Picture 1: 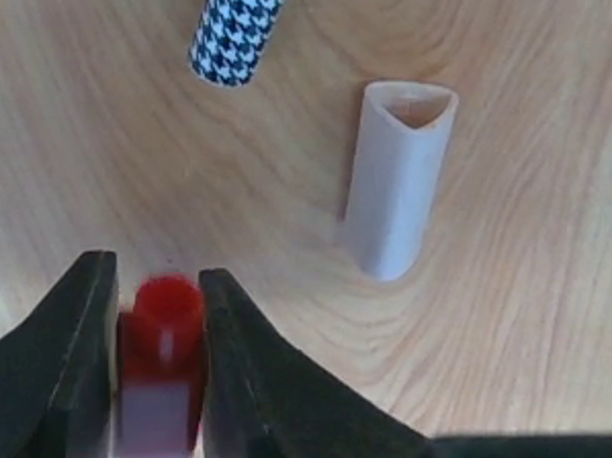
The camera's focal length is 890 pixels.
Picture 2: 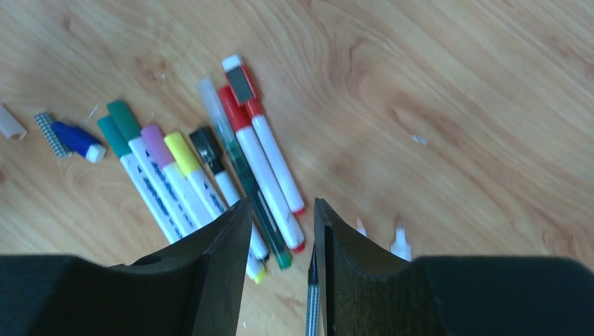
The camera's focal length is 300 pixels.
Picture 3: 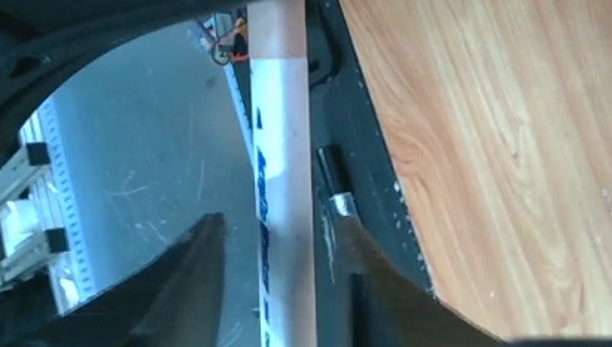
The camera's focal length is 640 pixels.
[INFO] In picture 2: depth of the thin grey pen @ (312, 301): 0.222 m
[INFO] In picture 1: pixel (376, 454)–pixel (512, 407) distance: 0.111 m
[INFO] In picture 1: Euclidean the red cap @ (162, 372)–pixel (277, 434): 0.052 m
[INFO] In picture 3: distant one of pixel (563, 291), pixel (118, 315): Pixel (563, 291)
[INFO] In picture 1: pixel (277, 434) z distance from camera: 0.078 m
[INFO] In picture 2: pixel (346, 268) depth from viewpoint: 0.067 m
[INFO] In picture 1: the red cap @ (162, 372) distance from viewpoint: 0.127 m
